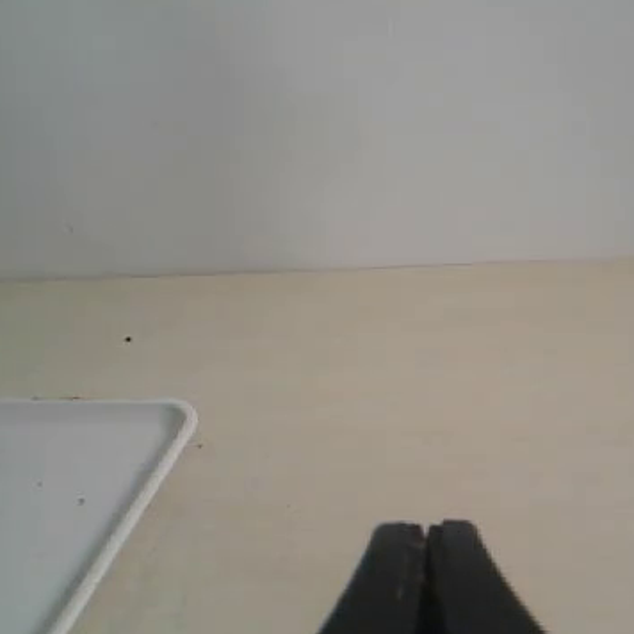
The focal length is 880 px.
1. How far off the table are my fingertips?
19.0 cm.
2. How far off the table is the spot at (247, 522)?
0.0 cm.
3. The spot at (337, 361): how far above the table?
0.0 cm.
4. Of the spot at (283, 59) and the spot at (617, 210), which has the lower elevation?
The spot at (617, 210).
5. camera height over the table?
27.7 cm.
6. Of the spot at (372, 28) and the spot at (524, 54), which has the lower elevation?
The spot at (524, 54).
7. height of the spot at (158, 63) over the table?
16.6 cm.
